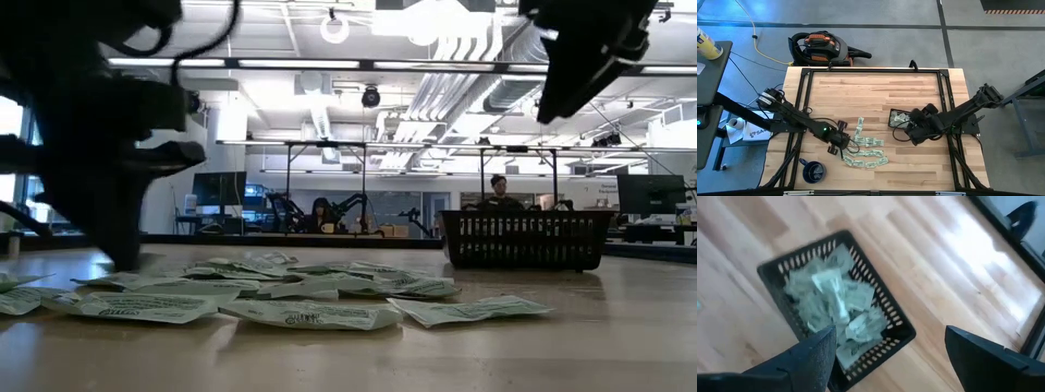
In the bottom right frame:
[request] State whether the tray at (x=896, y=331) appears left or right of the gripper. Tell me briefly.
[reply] Should be right.
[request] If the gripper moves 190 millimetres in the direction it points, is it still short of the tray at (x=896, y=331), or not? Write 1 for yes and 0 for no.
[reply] 0
